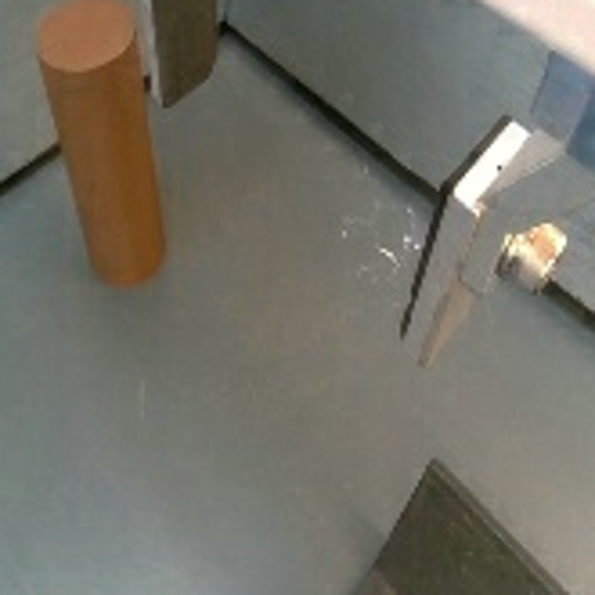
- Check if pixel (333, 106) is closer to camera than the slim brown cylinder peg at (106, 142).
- no
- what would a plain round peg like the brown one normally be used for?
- fitting into a hole
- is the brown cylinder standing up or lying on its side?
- it's standing upright on the grey surface.
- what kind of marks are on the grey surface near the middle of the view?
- small white scratches and specks
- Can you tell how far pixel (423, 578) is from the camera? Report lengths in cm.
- 21.4 centimeters from the camera.
